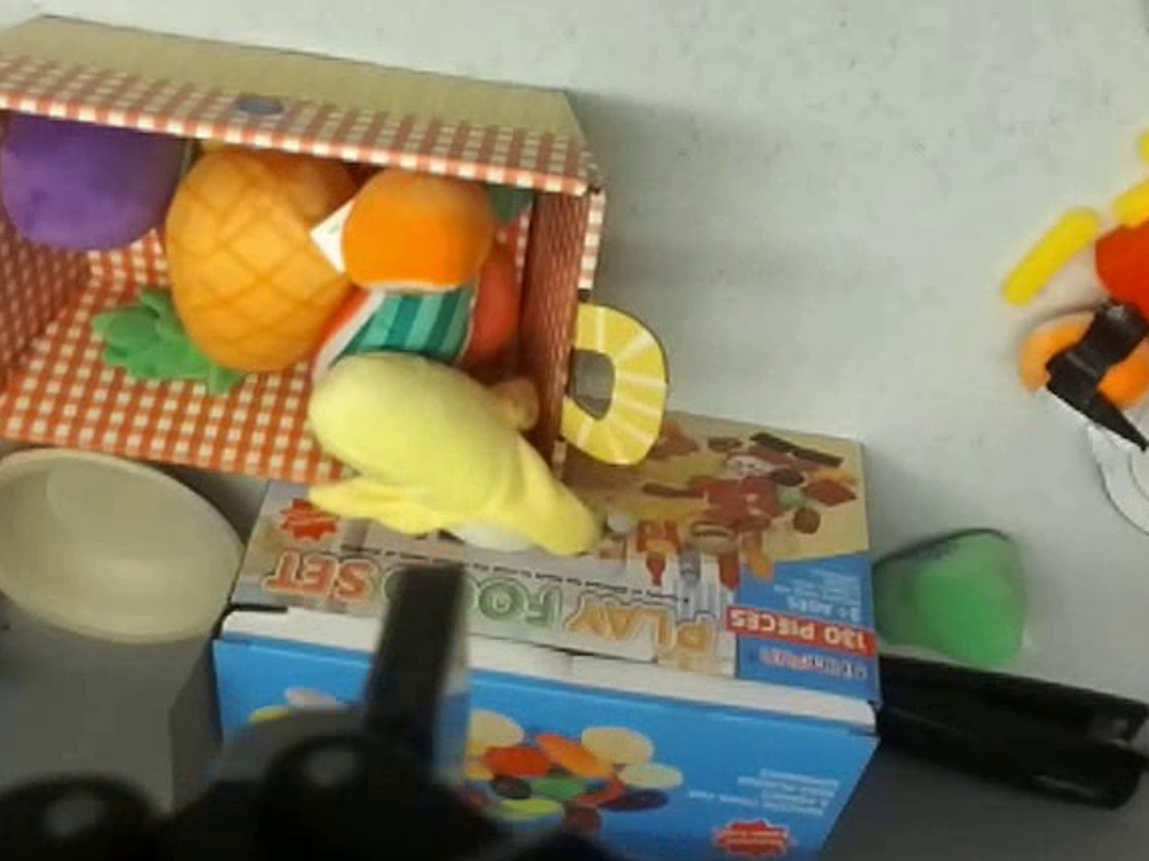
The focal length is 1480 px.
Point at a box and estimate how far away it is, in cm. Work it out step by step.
Pixel: (673, 648)
Edges: (270, 488), (871, 707)
Span in pixels = sqrt((871 - 270)**2 + (707 - 488)**2) = 640 px
Physical span ~ 27.7 cm
Depth = focal length * physical span / span in pixels = 1480 * 27.7 / 640 = 64.1 cm
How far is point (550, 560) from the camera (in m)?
0.648
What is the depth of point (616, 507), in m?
0.672
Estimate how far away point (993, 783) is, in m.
0.873
